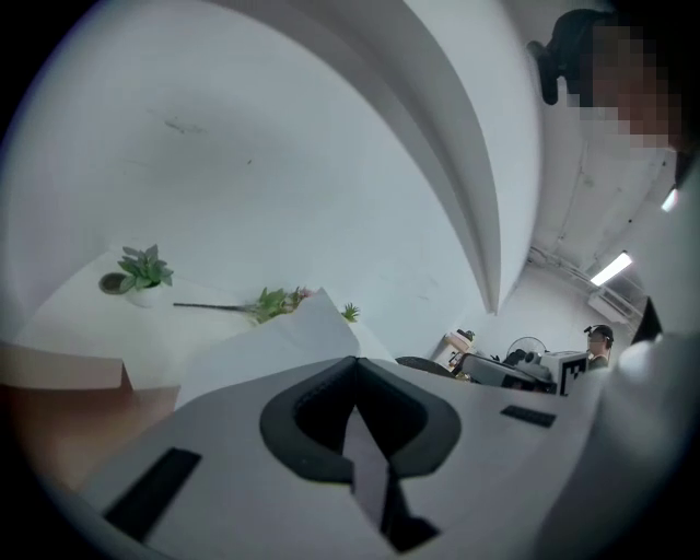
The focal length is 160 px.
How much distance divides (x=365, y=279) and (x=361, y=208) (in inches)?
9.14

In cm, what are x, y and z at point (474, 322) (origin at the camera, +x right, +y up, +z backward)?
(194.9, -69.6, -223.8)

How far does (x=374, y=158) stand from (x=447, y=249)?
59.5cm

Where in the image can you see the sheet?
(290, 338)

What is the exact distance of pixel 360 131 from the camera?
317 millimetres

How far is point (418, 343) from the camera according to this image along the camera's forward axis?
1.165m

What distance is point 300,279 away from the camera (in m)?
0.427

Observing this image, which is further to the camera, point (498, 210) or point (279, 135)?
point (498, 210)

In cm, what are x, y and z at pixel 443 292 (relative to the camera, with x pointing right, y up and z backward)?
(57.6, -8.8, -95.9)

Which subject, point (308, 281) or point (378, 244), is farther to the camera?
point (378, 244)

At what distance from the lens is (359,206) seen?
415 mm

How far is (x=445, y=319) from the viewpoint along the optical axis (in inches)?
49.84

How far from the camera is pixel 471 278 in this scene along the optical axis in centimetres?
116.6

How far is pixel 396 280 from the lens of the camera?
0.641 meters

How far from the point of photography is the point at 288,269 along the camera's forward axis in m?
0.397

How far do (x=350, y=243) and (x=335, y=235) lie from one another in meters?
0.054

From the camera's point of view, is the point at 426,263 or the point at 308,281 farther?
the point at 426,263

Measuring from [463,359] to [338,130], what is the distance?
499mm
